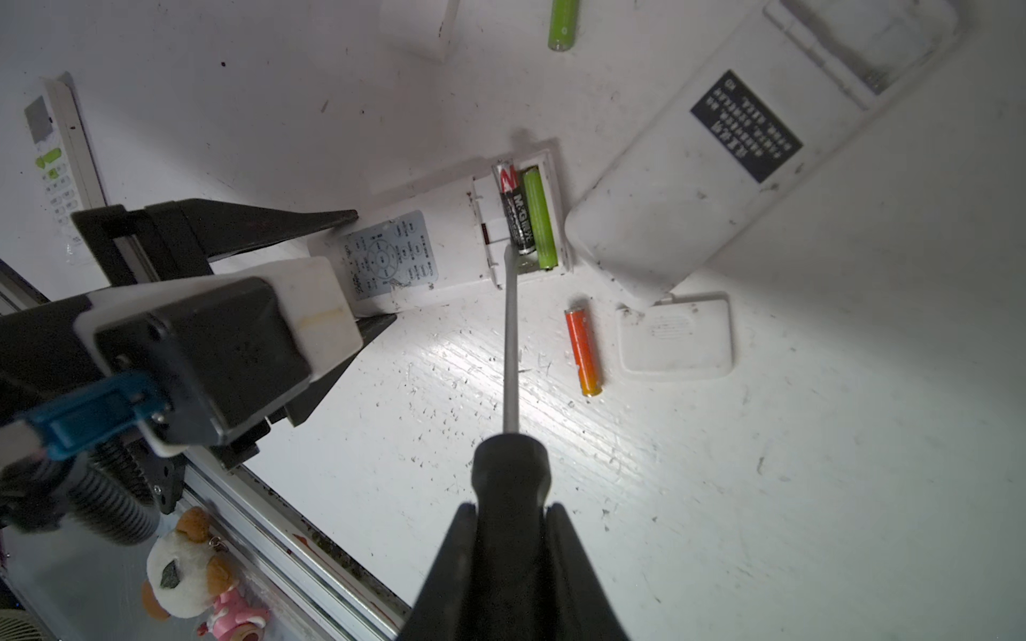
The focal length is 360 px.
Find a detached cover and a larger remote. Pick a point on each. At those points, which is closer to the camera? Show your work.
Detached cover: pixel (675, 338), depth ≈ 16.5 cm
Larger remote: pixel (722, 166), depth ≈ 13.7 cm
Compare the depths: 13.7 < 16.5
Answer: larger remote
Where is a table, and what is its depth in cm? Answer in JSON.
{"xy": [778, 444], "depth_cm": 16.3}
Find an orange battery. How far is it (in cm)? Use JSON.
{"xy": [583, 343], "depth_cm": 17.7}
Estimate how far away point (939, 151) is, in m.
0.128
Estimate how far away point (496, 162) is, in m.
0.184
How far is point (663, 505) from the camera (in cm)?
18.7
